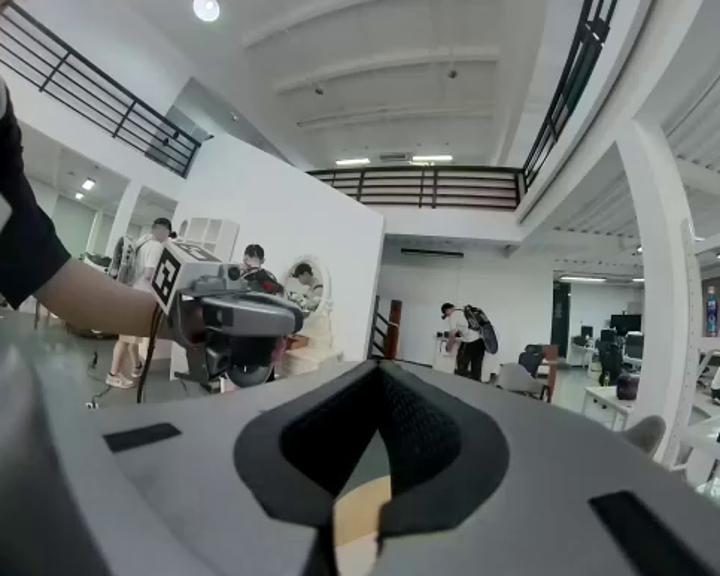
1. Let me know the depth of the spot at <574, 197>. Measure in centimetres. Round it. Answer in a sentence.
I'd estimate 148 cm.
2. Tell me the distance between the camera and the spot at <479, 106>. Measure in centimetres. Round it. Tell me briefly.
Depth: 377 cm.
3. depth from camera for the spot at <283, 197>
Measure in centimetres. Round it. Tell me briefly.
About 243 cm.
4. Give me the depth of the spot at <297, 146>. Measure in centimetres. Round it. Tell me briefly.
578 cm or so.
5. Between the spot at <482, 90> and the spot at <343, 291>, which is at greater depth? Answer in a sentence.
My answer is the spot at <482, 90>.
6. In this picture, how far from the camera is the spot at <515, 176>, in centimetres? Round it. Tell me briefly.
Approximately 294 cm.
